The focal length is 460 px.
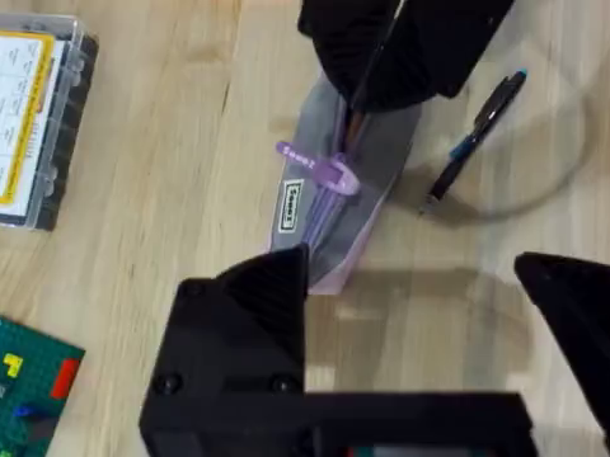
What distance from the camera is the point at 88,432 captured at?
15.22 inches

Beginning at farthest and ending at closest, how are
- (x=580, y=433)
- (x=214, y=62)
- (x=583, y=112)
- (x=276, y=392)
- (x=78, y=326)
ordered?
(x=214, y=62) > (x=78, y=326) > (x=583, y=112) > (x=580, y=433) > (x=276, y=392)

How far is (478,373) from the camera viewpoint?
350mm

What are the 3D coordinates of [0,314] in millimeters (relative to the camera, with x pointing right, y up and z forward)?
(-274, -77, 418)

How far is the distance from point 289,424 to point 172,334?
1.88 inches

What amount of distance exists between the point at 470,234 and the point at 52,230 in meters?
0.368

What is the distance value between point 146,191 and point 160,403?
0.338 metres

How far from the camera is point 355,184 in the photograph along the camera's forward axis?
0.287 meters

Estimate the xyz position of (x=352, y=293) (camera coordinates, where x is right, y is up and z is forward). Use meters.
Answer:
(0.039, -0.053, 0.375)

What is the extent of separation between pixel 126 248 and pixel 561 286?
35.0 centimetres

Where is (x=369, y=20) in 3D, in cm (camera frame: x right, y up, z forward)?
(3.0, 9.6, 21.5)

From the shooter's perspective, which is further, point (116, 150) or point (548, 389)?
point (116, 150)

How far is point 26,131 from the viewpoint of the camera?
406mm

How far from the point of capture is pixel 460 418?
0.095 m

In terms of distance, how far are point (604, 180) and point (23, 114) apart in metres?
0.489

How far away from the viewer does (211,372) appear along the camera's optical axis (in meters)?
0.115

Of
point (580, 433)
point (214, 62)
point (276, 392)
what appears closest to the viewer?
point (276, 392)

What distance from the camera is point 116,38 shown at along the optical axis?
453 mm

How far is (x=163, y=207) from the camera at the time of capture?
413mm

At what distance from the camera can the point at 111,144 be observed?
0.432 m

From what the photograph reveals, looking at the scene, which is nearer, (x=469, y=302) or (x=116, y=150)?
(x=469, y=302)

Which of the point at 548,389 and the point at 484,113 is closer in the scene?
the point at 548,389

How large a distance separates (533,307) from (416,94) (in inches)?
8.20
